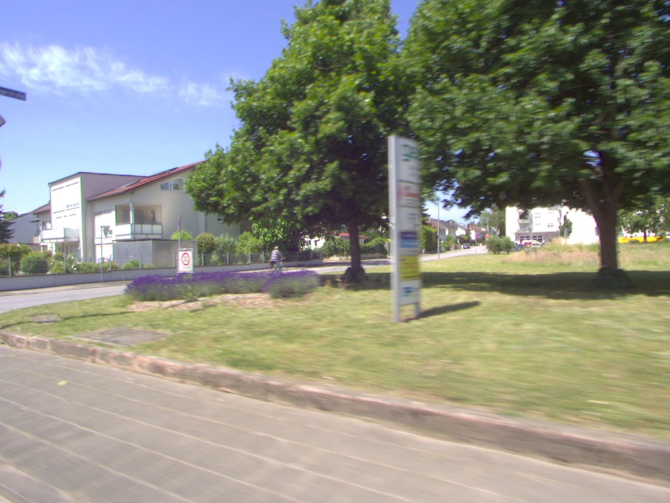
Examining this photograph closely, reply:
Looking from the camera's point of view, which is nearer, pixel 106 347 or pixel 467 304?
pixel 106 347

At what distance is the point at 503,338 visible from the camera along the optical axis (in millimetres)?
5413

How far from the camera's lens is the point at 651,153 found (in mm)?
8140

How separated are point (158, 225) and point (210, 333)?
1393 inches

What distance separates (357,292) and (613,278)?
678 cm

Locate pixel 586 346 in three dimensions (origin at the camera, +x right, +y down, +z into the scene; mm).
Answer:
(2804, 1016, 4822)

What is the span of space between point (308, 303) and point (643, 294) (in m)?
8.02

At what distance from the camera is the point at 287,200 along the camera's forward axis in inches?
513

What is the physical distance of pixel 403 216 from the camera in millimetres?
7303

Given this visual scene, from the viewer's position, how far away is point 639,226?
37.7 m

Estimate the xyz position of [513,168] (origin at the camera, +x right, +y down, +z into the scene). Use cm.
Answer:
(425, -188, 1038)

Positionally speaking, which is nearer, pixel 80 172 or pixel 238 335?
pixel 238 335

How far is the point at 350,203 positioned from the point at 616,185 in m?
8.28

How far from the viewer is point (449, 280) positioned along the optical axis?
1591 cm

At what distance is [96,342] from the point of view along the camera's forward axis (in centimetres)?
617

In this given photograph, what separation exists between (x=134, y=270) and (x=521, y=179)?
2397 cm

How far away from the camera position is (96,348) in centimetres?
593

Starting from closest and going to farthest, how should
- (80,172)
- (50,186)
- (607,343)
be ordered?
(607,343), (80,172), (50,186)

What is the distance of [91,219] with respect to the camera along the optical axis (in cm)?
4237

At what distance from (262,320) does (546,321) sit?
457cm

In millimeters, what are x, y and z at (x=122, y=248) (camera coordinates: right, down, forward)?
(-15400, -236, 31746)

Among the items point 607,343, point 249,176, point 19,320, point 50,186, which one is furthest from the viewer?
point 50,186

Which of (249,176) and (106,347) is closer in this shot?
(106,347)
